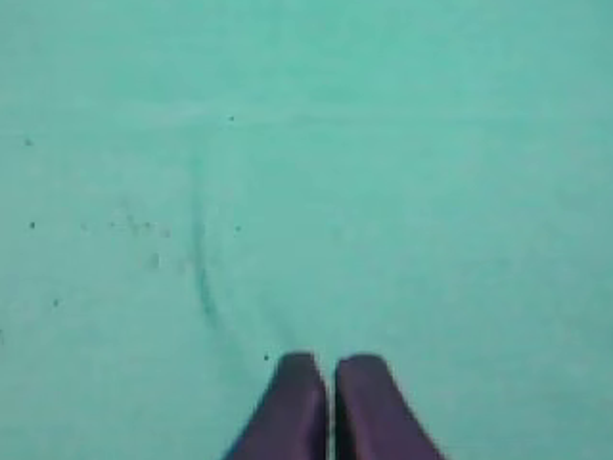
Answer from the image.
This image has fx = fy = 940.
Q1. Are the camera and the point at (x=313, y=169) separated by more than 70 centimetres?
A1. No.

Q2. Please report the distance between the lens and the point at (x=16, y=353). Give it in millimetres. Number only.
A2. 308

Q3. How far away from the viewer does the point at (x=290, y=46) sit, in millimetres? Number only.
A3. 430

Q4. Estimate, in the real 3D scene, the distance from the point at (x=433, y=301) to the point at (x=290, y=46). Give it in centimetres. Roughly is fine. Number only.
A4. 17

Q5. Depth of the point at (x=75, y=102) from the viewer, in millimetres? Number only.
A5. 410

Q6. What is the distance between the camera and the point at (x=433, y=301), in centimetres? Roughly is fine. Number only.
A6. 31

